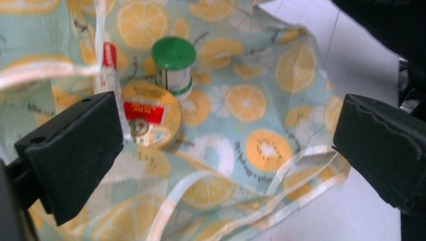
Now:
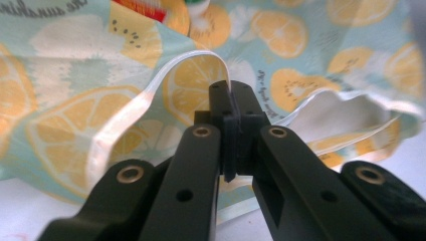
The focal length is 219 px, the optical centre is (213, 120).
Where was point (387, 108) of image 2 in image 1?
[330, 146]
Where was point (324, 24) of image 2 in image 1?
[276, 90]
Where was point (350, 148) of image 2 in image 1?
[315, 177]
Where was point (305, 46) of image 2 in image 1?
[267, 107]
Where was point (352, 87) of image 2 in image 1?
[304, 134]
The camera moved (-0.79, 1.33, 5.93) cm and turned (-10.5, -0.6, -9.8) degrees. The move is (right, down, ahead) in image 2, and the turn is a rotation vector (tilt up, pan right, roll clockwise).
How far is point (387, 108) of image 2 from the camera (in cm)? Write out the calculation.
Same point in image 1: (330, 146)
Lens distortion: small
Corrected for the turn = (330, 146) rotated by (10.5, 0.6, 9.8) degrees = (329, 126)
Shift in x = 329 - 387 = -58 px
Pixels from centre = 329 - 213 = 116 px
Depth = (focal length * move right - pixels from centre * move ahead) / shift = (219 * (-0.79) - 116 * 5.93) / (-58) = (-173.01 - 687.88) / (-58) = -860.89 / (-58) = 14.8 cm
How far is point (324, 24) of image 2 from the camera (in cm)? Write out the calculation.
Same point in image 1: (276, 90)
Lens distortion: small
Corrected for the turn = (276, 90) rotated by (10.5, 0.6, 9.8) degrees = (289, 60)
Shift in y = 60 - 24 = 36 px
Pixels from centre = 60 - 120 = -60 px
Depth = (focal length * move down - pixels from centre * move ahead) / shift = (219 * 1.33 - (-60) * 5.93) / 36 = (291.27 - (-355.8)) / 36 = 647.07 / 36 = 18.0 cm
